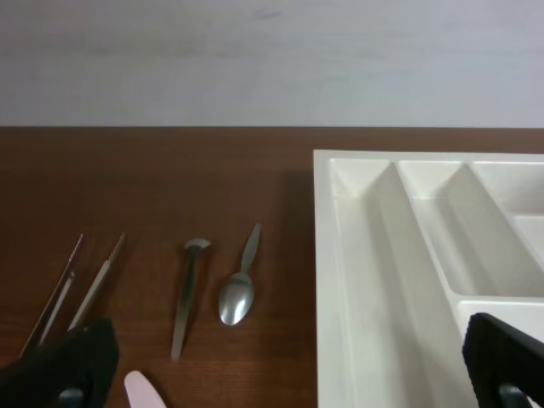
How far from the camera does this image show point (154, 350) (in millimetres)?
280

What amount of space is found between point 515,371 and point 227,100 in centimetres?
58.1

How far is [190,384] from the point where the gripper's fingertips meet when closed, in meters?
0.195

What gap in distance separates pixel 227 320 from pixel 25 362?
0.768 ft

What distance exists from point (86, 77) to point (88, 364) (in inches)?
24.19

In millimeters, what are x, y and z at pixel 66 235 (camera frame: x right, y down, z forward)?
(-215, 33, 397)

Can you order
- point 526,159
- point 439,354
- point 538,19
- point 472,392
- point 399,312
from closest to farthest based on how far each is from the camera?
point 472,392 → point 439,354 → point 399,312 → point 526,159 → point 538,19

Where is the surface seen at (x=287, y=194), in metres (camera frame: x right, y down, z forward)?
(0.019, -0.012, 0.449)

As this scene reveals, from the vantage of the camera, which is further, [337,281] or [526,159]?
[526,159]

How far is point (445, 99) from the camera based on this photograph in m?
0.580

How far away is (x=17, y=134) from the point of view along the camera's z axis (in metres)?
0.617

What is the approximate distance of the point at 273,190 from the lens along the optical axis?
455 millimetres

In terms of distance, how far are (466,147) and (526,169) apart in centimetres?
14.2

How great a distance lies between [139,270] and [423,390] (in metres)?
0.259

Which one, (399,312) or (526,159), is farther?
(526,159)

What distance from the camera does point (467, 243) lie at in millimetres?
365

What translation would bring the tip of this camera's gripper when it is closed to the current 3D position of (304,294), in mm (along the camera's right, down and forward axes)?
(24, 44, 224)

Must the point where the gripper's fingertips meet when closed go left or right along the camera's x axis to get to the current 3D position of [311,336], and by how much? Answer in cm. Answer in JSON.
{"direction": "right", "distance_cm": 2.6}

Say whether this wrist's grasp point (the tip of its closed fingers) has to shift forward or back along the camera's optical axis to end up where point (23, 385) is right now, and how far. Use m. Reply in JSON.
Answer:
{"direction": "back", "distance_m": 0.029}

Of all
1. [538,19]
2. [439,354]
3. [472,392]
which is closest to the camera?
[472,392]

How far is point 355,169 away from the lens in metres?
0.421

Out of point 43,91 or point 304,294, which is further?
point 43,91

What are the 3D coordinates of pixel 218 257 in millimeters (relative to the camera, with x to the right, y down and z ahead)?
(-51, 52, 360)

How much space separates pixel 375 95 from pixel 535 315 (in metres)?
0.425

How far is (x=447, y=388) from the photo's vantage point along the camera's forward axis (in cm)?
23.6

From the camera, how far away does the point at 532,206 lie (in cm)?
41.7

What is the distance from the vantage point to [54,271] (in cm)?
35.3
